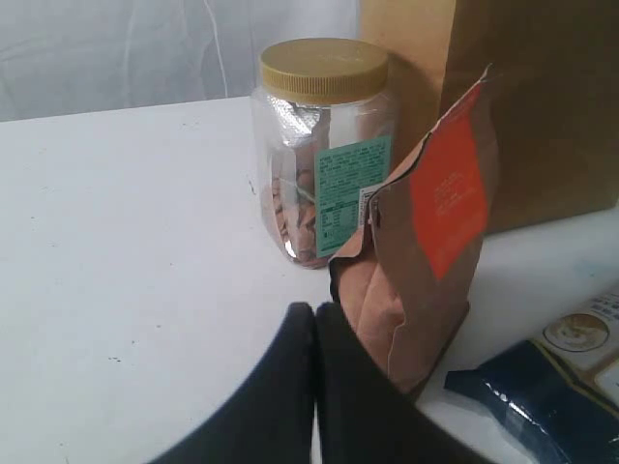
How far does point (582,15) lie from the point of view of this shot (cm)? 32.5 cm.
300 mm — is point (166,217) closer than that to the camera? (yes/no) No.
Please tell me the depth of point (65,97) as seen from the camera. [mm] 743 mm.
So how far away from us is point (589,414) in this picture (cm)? 24.8 cm.
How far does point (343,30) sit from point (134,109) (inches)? 14.0 in.
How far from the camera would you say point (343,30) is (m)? 0.784 m.
